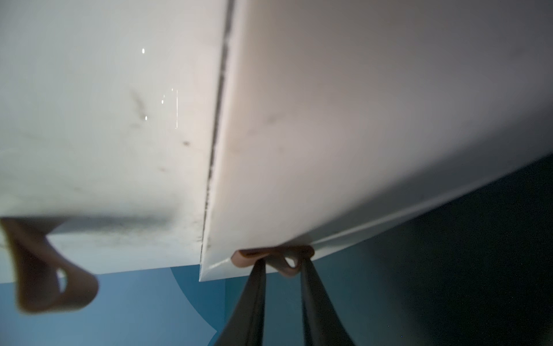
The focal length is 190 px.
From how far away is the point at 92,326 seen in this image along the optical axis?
1.614 ft

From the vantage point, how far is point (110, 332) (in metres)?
0.50

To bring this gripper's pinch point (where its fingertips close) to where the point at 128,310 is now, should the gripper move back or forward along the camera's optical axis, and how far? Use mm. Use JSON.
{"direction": "forward", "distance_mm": 429}

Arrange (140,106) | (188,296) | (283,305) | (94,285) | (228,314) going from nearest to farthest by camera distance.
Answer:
(140,106) < (94,285) < (283,305) < (228,314) < (188,296)

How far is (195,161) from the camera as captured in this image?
4.4cm

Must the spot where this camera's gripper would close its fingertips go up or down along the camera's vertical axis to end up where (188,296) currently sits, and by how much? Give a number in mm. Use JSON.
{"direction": "down", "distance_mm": 317}

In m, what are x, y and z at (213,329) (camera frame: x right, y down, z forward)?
(-0.189, 0.460, 0.578)

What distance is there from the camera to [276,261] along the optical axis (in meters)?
0.09

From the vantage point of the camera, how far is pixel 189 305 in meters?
0.57

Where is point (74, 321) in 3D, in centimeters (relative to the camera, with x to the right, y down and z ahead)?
(-50.3, 36.6, 48.3)

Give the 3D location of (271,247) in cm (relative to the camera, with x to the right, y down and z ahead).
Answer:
(-0.3, 3.8, 9.6)

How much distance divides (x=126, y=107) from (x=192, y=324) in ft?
2.38

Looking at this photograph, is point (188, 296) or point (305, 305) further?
point (188, 296)

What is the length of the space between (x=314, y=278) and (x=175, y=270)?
0.66m

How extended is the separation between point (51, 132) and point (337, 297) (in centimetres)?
13.9

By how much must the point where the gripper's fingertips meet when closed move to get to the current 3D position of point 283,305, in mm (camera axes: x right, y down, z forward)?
(6, 74, 89)

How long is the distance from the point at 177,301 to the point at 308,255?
65.5 centimetres

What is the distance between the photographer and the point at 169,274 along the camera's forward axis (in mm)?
579

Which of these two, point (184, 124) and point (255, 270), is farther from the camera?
point (255, 270)

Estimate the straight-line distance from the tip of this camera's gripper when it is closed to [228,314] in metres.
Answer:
0.54

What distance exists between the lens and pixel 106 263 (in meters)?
0.12

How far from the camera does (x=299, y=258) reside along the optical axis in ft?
0.30

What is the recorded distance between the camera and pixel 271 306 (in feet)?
0.69

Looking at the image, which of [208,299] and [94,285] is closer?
[94,285]

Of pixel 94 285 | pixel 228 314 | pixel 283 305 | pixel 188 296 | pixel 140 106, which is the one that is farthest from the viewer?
pixel 188 296

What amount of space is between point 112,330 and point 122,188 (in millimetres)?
716
